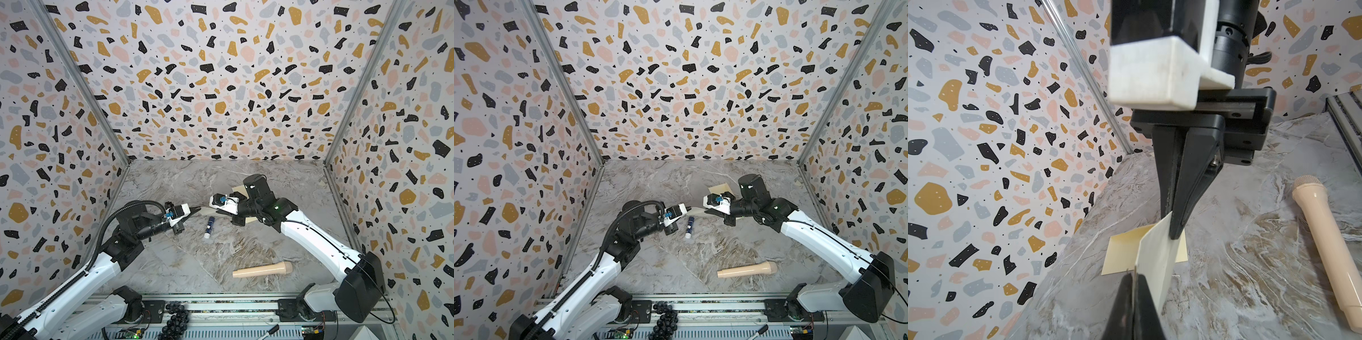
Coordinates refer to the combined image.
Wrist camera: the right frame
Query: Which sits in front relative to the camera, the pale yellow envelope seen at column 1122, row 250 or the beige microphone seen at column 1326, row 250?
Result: The beige microphone is closer.
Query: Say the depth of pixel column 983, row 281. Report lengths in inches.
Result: 18.4in, roughly.
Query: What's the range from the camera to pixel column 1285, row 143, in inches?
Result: About 20.1in.
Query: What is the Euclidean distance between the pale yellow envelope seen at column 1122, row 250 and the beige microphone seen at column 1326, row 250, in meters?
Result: Straight line: 0.397m.
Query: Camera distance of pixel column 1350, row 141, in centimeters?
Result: 42.0cm.
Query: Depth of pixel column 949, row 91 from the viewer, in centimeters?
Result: Pixel column 949, row 91 sits about 46.7cm away.
